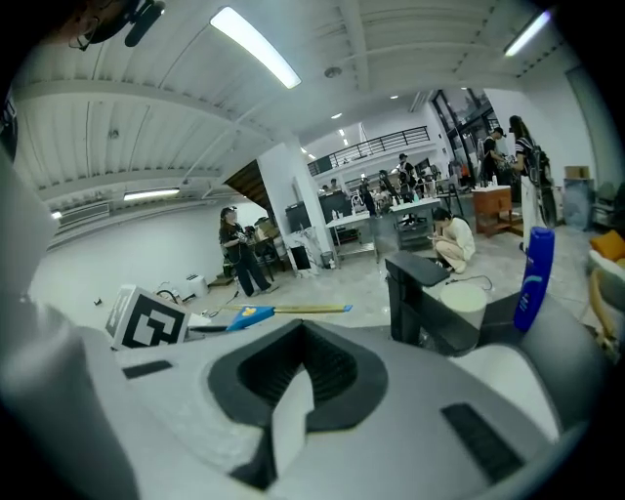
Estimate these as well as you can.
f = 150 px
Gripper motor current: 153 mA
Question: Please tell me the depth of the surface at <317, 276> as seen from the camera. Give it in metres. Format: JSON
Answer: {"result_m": 2.49}

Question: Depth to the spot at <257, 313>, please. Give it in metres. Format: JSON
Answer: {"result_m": 0.24}

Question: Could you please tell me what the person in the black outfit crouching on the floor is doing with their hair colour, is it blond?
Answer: No, the crouching person's hair is dark, and their outfit is pale.

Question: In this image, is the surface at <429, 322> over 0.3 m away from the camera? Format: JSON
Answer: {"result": false}

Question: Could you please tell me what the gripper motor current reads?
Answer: The gripper motor current reads 153 mA.

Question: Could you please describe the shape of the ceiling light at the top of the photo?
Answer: It is a long, narrow strip.

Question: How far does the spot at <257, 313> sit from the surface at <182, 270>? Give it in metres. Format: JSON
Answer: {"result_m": 4.47}

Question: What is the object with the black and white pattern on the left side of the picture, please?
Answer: A block with a square marker

